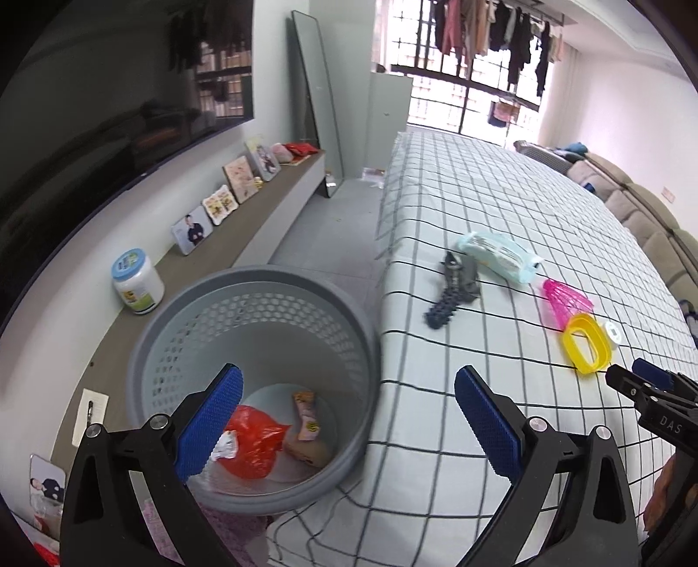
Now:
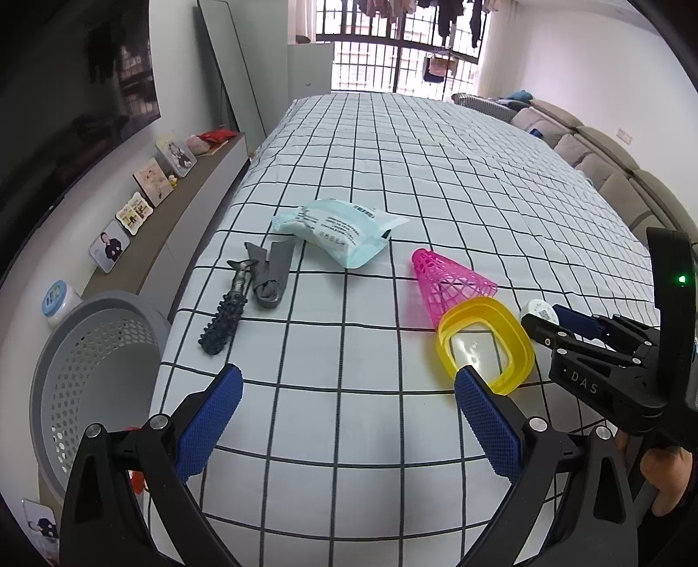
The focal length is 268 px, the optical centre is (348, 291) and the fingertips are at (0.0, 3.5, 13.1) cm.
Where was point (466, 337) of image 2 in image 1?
[575, 338]
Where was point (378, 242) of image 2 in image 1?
[531, 270]
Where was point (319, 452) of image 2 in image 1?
[516, 394]
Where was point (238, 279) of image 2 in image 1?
[454, 277]
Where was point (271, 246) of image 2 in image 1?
[460, 259]
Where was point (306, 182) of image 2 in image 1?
[457, 215]
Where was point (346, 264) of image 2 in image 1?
[519, 281]
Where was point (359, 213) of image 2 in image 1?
[519, 248]
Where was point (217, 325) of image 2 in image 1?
[445, 307]
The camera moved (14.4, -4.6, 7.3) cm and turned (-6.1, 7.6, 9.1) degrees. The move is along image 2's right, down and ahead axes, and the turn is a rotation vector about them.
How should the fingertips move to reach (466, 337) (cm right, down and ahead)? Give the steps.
Same point in image 1: (575, 338)
Lens distortion: significant, but it mostly cancels in the depth
Corrected for the turn = (575, 338) rotated by (6.1, -7.6, -9.1) degrees = (521, 276)
Shift in y = 276 - 337 = -61 px
Pixels from centre = 276 - 291 = -15 px
Depth = (focal length * move down - pixels from centre * move ahead) / shift = (268 * (-4.6) - (-15) * 7.3) / (-61) = (-1232.8 - (-109.5)) / (-61) = -1123.3 / (-61) = 18.4 cm
Right of the camera ~ 8.8 cm
Down from the camera ~ 3.4 cm
From the fingertips = (right, down, depth) - fingertips = (8.8, 3.4, 18.4) - (0.0, 3.5, 13.1) = (8.8, -0.1, 5.3) cm
Is that point where the fingertips would close? no
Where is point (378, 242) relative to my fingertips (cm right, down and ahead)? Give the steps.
Same point in image 1: (531, 270)
Lens distortion: too large to triangulate
Depth ~ 19.9 cm
Right of the camera = (x - centre x) * depth / focal length = (378 - 348) * 19.9 / 268 = 2.2 cm
Down from the camera = (y - centre y) * depth / focal length = (242 - 291) * 19.9 / 268 = -3.6 cm
From the fingertips = (right, down, depth) - fingertips = (2.2, -3.6, 19.9) - (0.0, 3.5, 13.1) = (2.2, -7.1, 6.8) cm
Is that point where the fingertips would close? no
